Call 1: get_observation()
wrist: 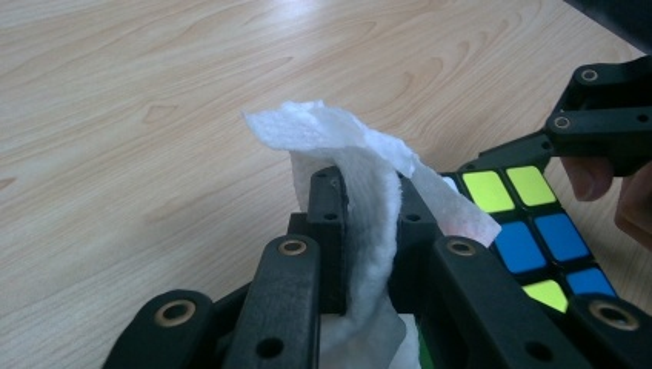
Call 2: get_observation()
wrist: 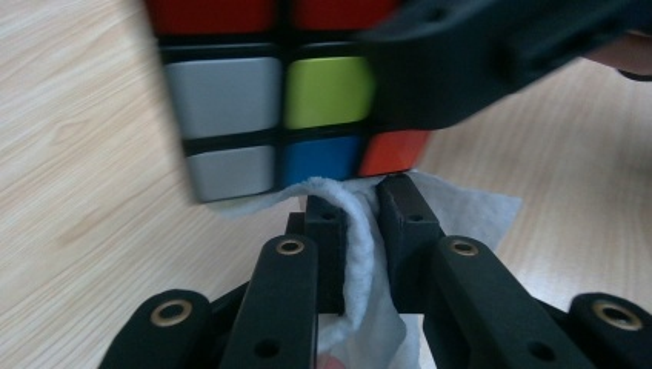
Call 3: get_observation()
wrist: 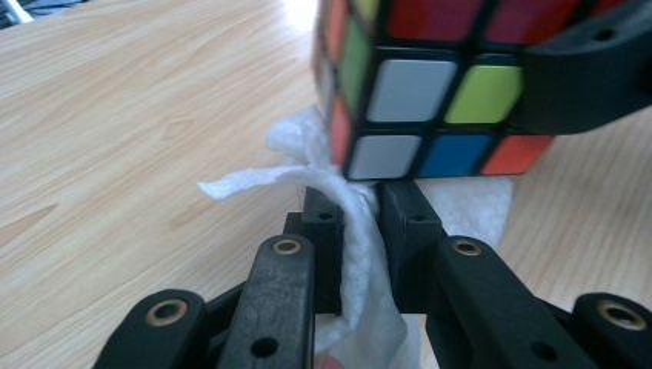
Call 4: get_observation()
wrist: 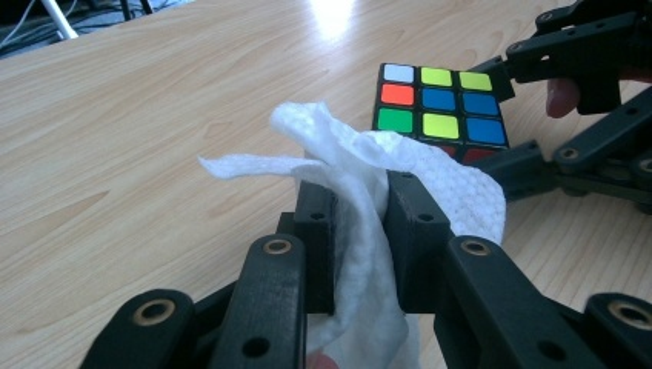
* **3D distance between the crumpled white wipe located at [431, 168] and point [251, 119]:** 16.2 centimetres
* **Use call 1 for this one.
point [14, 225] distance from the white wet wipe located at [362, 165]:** 15.9 centimetres
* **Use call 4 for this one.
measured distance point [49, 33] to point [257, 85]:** 172.9 centimetres
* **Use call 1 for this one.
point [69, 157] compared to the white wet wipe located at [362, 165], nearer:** The white wet wipe located at [362, 165]
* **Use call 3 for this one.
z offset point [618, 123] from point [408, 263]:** 14.3 centimetres
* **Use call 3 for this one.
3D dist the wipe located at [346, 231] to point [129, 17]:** 30.1 centimetres
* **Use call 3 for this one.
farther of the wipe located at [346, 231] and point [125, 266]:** Point [125, 266]
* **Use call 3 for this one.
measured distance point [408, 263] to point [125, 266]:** 13.7 centimetres
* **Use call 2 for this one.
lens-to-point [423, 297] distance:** 9.0 centimetres
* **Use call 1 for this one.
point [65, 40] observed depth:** 20.6 centimetres
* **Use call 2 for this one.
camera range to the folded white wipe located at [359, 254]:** 9.5 centimetres
